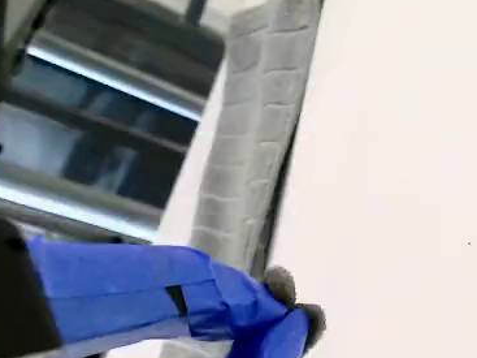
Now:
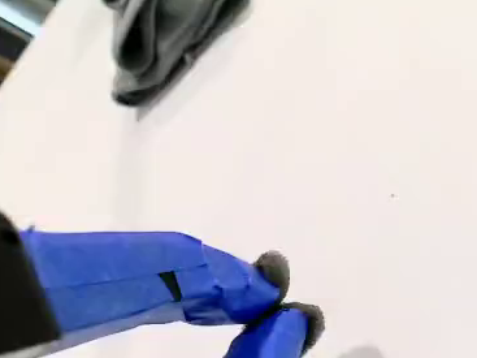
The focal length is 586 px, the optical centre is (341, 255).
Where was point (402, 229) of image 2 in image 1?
out of view
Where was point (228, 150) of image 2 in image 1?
[316, 263]
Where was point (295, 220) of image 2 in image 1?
[386, 303]
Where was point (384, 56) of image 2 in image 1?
[436, 127]
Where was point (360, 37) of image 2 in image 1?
[412, 121]
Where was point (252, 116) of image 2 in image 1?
[332, 226]
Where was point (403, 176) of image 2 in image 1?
out of view
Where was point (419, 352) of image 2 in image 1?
out of view
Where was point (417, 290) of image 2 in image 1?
out of view
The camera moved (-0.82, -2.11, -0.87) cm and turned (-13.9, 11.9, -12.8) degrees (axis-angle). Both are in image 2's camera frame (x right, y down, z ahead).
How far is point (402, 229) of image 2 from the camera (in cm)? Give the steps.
Match in image 1: out of view, so can't triangulate
Depth by eye ~ 16.7 cm
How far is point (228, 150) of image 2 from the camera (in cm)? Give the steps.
Match in image 1: (316, 263)
Lens distortion: small
Corrected for the turn = (316, 263) rotated by (13.9, -11.9, 12.8) degrees = (204, 97)
Parallax in y = 97 - 150 = -53 px
Pixels from centre = 97 - 255 = -158 px
Depth = (focal length * move down - pixels from centre * move ahead) / parallax = (586 * (-2.11) - (-158) * (-0.87)) / (-53) = (-1236.46 - 137.46) / (-53) = -1373.92 / (-53) = 25.9 cm
